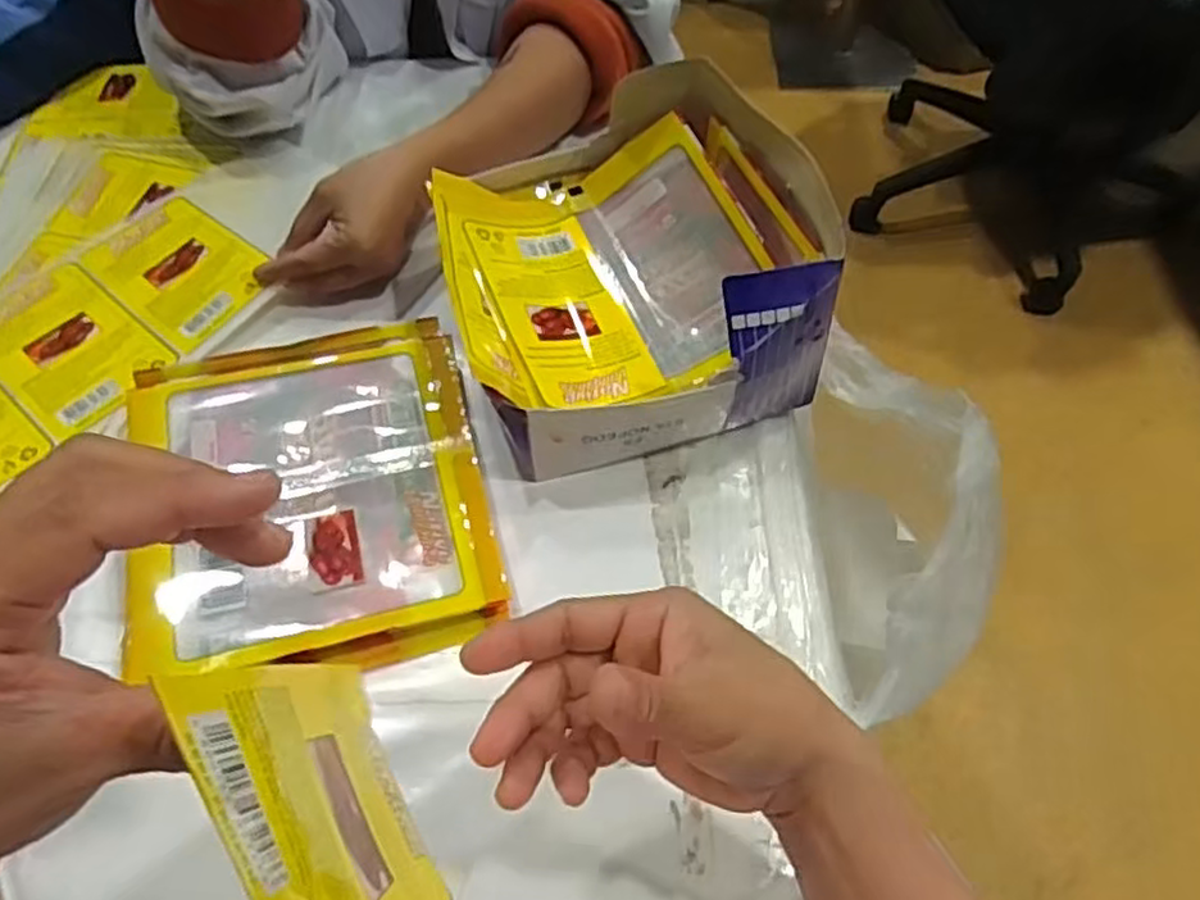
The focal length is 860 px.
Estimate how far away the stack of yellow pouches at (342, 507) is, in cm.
46.5
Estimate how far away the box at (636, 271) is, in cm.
50.6
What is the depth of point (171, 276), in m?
0.57
